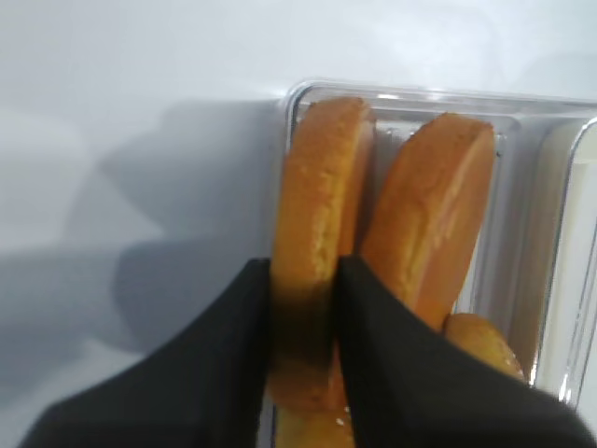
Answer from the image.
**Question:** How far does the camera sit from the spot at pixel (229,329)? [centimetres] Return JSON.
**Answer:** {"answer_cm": 8.3}

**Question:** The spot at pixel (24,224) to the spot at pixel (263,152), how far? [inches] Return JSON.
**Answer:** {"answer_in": 3.6}

